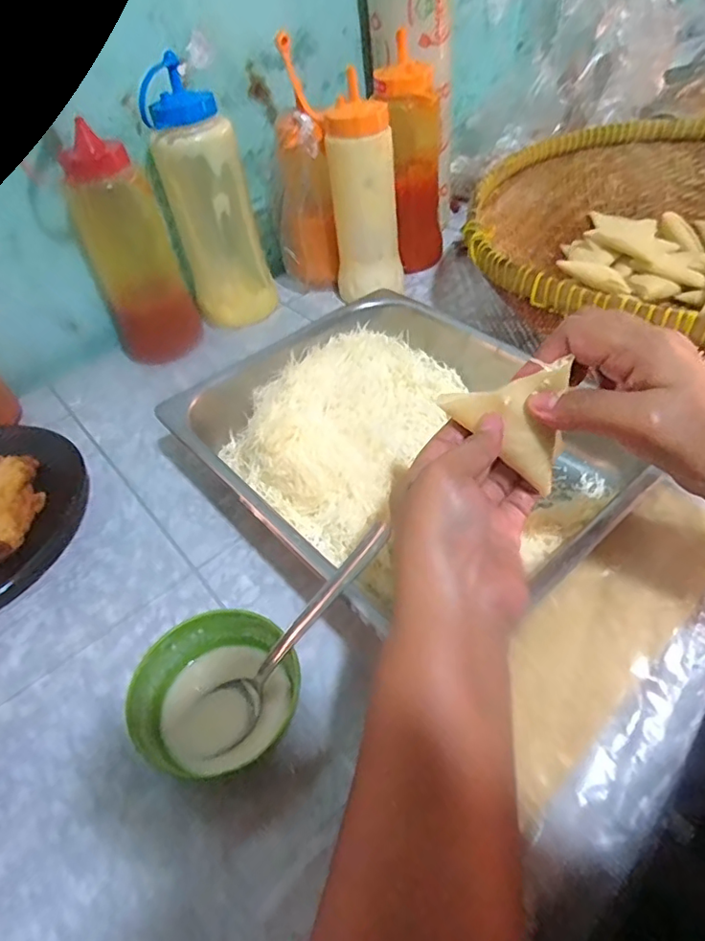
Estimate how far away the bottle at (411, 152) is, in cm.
65.1
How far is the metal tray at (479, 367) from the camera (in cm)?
45.0
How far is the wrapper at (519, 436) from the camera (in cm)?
30.1
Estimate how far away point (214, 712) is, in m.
0.312
